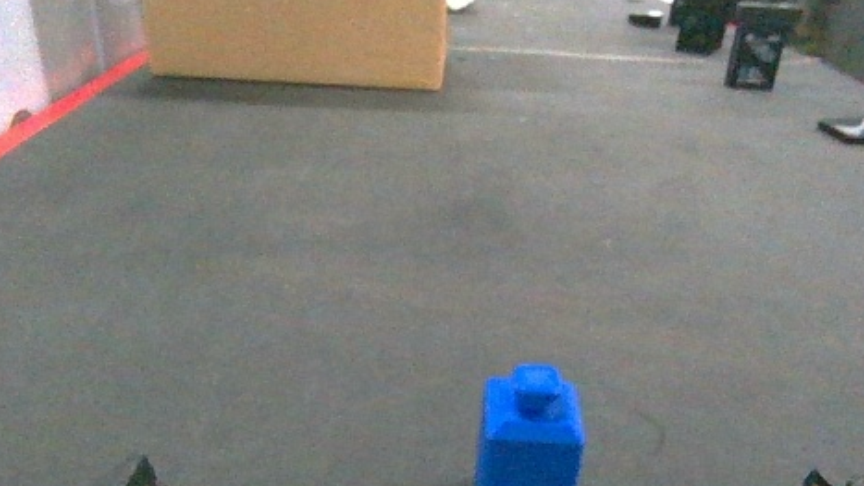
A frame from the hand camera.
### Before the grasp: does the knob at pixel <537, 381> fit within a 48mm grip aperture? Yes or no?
yes

